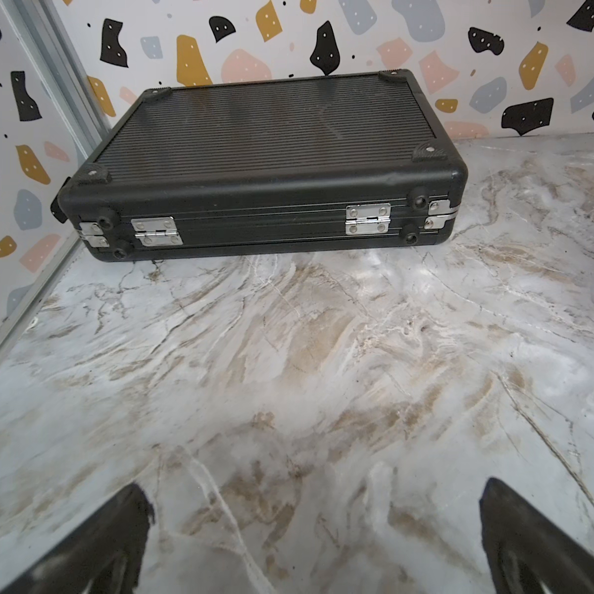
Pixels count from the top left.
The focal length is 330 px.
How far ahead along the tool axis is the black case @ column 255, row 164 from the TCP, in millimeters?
209 mm

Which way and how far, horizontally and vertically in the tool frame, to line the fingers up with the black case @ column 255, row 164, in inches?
1.7 in left / 2.6 in up

